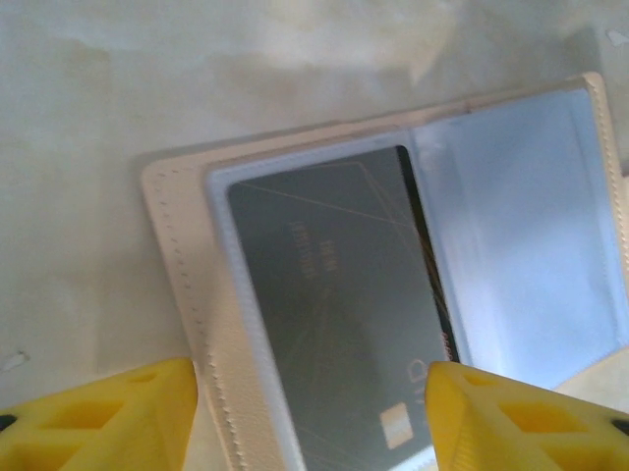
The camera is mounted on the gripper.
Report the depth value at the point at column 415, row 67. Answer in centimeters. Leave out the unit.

12.3

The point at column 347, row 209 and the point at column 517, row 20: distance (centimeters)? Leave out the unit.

9.9

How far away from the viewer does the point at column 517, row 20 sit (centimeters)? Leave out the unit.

13.7

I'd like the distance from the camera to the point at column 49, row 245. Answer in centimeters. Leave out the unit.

9.0

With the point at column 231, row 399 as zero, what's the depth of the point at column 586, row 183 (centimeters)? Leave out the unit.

3.4

